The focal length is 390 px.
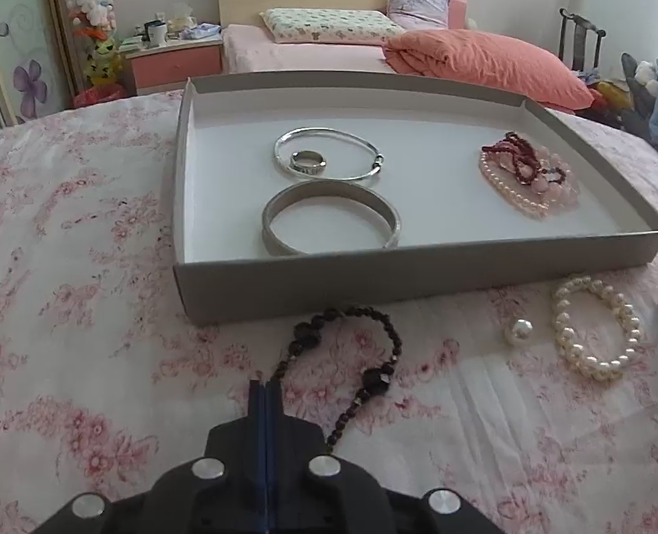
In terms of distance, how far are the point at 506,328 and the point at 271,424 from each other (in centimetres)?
12.1

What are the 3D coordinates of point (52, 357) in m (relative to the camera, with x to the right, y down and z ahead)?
(-0.112, 0.036, 0.125)

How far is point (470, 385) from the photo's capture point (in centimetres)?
14.1

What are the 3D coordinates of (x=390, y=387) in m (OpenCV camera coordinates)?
(0.024, 0.044, 0.138)

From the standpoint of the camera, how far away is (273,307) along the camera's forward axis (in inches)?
5.75

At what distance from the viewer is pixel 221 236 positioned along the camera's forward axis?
18.1cm

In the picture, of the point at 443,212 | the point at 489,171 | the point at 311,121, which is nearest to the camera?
the point at 443,212

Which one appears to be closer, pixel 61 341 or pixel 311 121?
pixel 61 341

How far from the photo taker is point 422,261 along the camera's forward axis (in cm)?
14.5

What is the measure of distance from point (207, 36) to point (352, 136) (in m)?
1.782

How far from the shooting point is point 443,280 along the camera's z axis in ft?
0.524

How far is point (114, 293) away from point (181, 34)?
76.41 inches

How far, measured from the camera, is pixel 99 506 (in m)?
0.052

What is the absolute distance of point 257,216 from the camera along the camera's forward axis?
0.641ft

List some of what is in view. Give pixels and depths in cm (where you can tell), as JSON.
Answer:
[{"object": "black bead bracelet", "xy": [365, 352]}, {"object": "earring", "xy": [519, 332], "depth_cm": 15.5}, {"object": "grey box lid", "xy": [422, 271], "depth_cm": 15.0}, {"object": "ring", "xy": [307, 161]}]

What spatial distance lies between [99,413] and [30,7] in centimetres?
201.3

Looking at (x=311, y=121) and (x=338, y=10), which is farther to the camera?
(x=338, y=10)

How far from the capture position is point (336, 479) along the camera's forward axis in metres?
0.070
